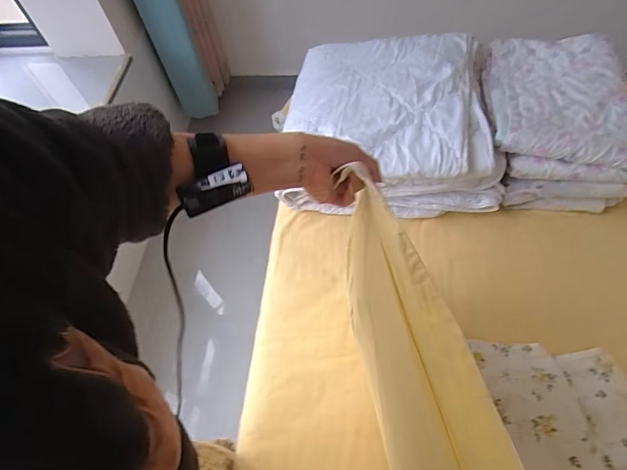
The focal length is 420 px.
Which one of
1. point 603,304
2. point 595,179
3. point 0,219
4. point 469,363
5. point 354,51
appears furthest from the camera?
point 354,51

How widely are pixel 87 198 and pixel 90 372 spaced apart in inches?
4.84

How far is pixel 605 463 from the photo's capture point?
2.409 ft

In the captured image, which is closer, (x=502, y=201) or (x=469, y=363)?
(x=469, y=363)

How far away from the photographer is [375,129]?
979 mm

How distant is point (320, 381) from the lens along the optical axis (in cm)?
89.3

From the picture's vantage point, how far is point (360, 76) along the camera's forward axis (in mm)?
1087

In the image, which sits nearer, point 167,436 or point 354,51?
point 167,436

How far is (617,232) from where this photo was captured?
1032 millimetres

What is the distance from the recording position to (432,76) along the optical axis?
40.64 inches

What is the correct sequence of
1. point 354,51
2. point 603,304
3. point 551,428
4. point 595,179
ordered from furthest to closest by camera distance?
point 354,51
point 603,304
point 595,179
point 551,428

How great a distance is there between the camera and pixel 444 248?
3.347ft

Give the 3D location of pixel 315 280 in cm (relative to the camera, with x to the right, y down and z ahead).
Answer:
(0.6, 11.0, 101.9)

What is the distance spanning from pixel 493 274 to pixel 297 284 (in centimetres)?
45.3

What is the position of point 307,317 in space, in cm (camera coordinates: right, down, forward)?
(-1.4, 18.8, 96.6)

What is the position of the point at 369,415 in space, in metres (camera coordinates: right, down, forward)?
(0.111, 0.361, 0.847)

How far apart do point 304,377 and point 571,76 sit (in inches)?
37.71

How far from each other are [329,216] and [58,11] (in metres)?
1.201

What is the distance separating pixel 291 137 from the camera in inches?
18.30

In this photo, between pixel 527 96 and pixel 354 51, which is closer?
pixel 527 96

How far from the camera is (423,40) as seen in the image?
1108 millimetres

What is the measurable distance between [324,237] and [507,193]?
45.6 centimetres

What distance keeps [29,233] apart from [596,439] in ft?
3.028
